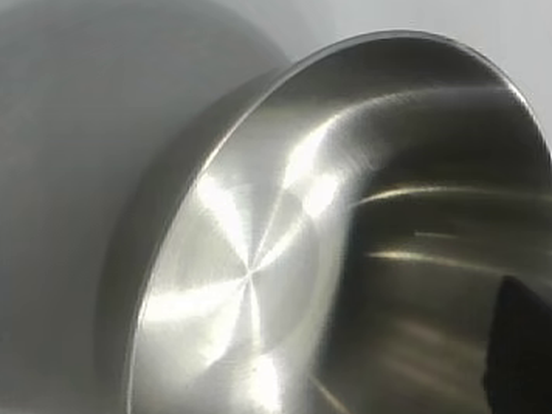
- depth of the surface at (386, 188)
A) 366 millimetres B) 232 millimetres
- A
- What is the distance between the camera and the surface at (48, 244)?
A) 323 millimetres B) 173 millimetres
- A
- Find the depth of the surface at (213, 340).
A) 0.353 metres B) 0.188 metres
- A
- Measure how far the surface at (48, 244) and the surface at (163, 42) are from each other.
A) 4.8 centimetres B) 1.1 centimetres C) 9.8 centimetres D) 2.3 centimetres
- C
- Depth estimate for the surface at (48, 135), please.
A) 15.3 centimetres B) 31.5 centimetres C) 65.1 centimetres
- B
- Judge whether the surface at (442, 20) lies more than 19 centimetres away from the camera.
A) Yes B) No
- A
